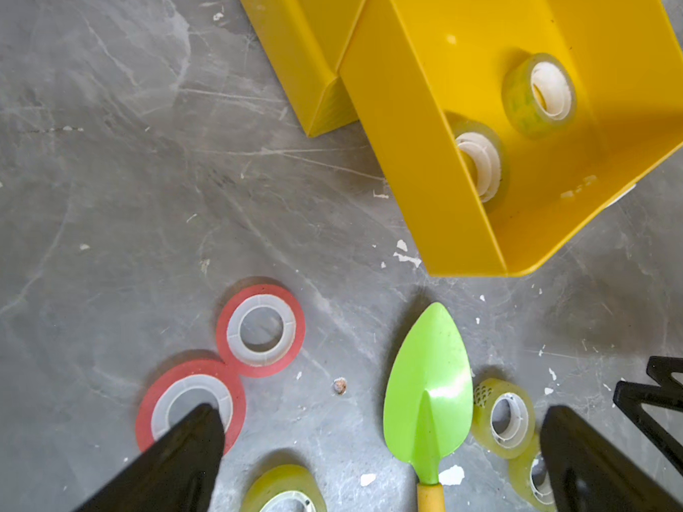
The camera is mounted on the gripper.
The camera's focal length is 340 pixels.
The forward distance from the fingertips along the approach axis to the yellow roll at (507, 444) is 93 millimeters.
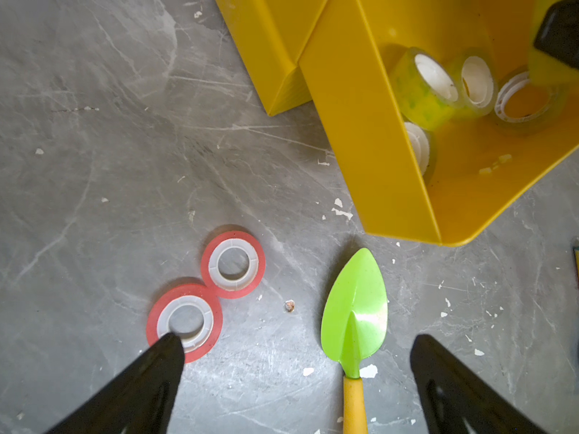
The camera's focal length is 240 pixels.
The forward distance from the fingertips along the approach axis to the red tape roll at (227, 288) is 89 millimeters.
